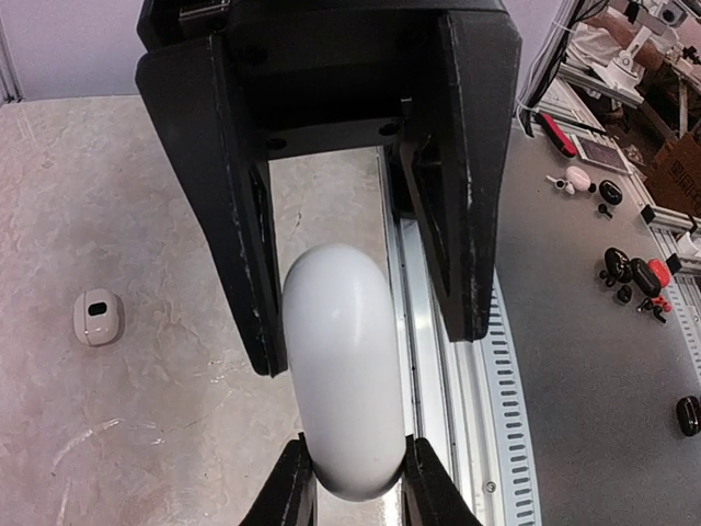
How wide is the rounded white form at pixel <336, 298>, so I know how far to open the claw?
About 2.1 cm
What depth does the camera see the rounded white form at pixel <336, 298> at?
About 7.0 cm
